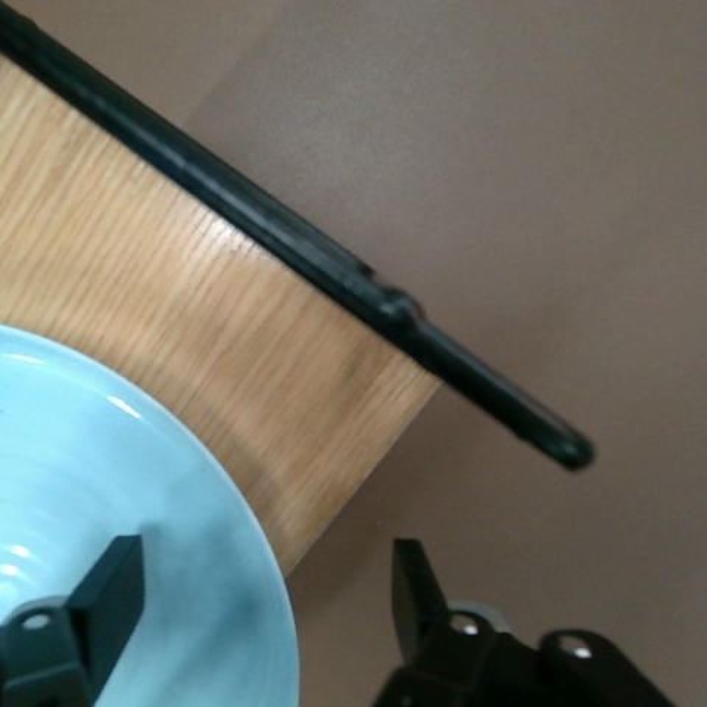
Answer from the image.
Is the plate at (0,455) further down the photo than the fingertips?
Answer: no
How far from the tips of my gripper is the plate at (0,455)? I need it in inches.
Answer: 3.2 inches
